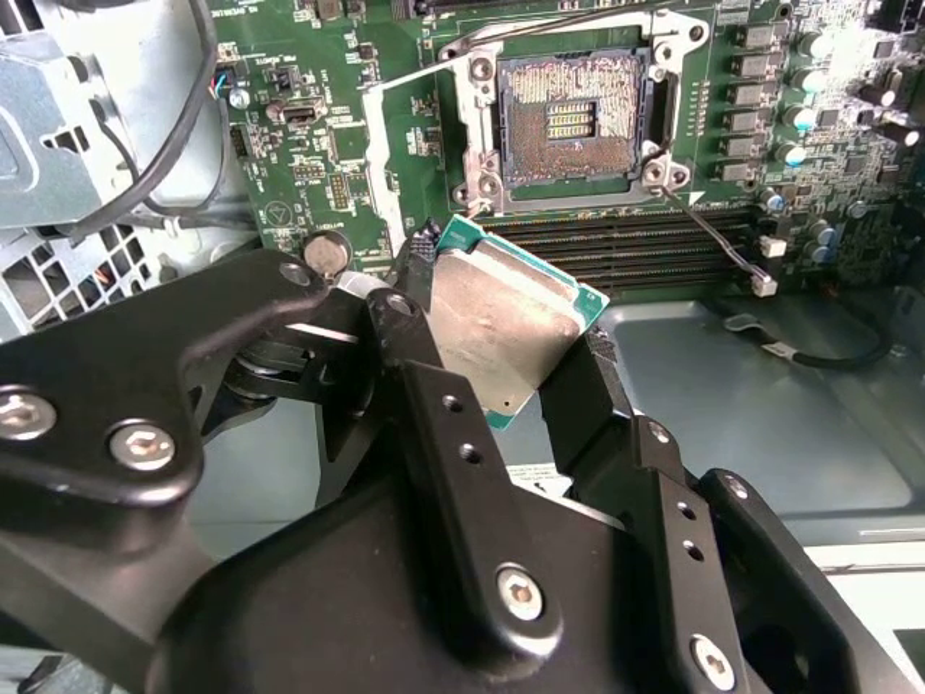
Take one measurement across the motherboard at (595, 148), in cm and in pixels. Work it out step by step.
Physical span ≈ 28.9 cm
Edge pixels: (234, 148), (915, 148)
Span in the image = 915 - 234 = 681 px
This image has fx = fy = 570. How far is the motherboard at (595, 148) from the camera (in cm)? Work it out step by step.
Depth = focal length × physical span / span in the image = 570 × 28.9 / 681 = 24.2 cm
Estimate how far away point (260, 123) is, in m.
0.238
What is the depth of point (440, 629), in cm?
6.3
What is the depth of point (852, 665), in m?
0.080
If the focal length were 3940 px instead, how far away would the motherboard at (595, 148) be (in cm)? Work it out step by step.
Depth = focal length × physical span / span in the image = 3940 × 28.9 / 681 = 167.2 cm
